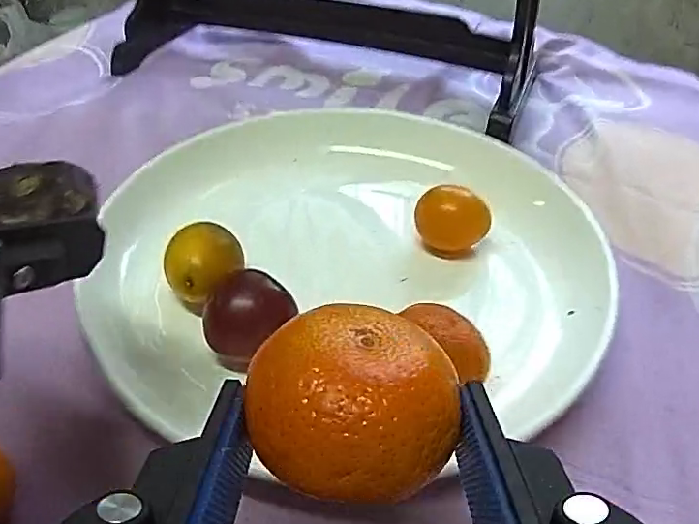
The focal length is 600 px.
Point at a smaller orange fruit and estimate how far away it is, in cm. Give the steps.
Pixel: (450, 217)
Opposite edges: (424, 193), (475, 244)
Span in the image = √((475 − 424)² + (244 − 193)²) = 72 px
Actual span ≈ 3.7 cm
Distance from the camera = focal length × actual span ÷ span in the image = 600 × 3.7 ÷ 72 = 30.8 cm
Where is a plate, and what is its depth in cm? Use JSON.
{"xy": [316, 191], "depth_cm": 34.7}
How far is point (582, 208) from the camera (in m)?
0.30
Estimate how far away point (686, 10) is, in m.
0.86
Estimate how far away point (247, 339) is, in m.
0.23
